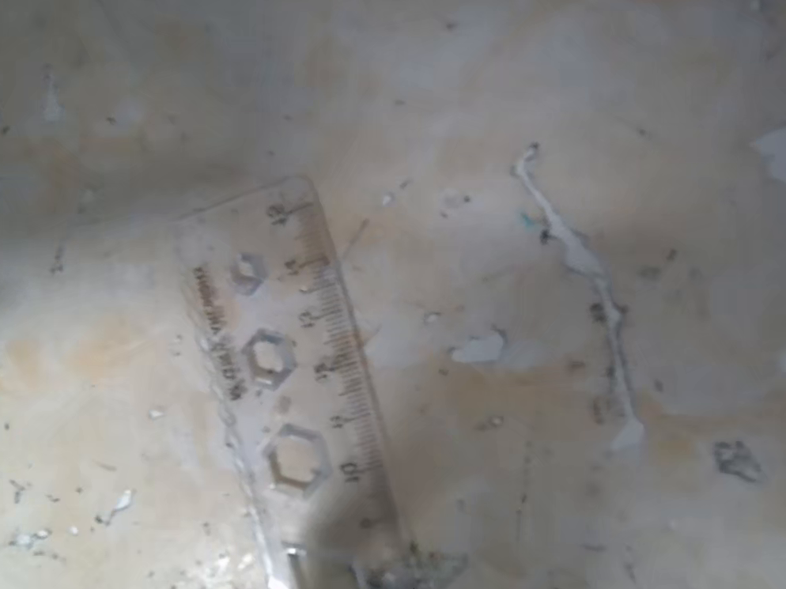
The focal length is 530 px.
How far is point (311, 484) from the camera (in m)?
0.112
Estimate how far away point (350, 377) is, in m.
0.109
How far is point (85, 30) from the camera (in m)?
0.110
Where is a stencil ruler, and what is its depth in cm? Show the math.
Pixel: (266, 293)
Opposite edges: (258, 540), (393, 501)
Size in pixels = √((393 - 258)² + (540 - 501)²) = 141 px
Real size ≈ 3.1 cm
Distance from the camera = focal length · real size / size in pixels = 530 · 3.1 / 141 = 11.7 cm
